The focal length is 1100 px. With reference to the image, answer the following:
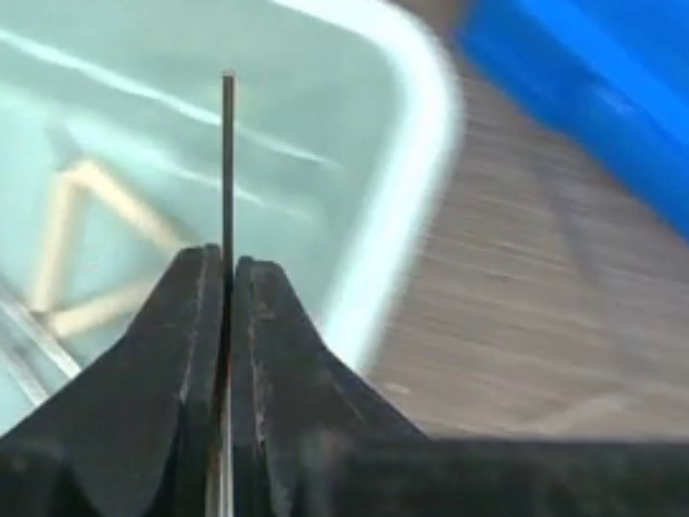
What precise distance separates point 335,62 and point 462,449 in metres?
0.27

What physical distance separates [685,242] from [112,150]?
22.0 centimetres

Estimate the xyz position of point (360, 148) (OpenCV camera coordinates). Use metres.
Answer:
(0.004, -0.034, 0.339)

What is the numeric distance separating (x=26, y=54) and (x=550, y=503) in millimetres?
386

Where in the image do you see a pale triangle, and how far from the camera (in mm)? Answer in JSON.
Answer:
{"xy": [92, 252], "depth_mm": 413}

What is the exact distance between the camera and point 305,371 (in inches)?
4.07

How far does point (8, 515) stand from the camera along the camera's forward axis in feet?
0.11

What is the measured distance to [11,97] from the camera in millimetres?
420

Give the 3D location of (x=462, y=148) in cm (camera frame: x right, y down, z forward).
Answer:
(4.5, -4.3, 43.0)

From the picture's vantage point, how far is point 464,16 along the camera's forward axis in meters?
0.44

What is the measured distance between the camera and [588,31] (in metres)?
0.35

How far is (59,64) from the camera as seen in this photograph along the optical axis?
0.39 metres

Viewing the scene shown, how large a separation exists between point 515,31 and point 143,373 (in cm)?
30.8

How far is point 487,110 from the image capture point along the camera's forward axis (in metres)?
0.43

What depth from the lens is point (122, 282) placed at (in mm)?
411

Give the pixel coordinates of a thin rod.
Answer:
(226, 150)
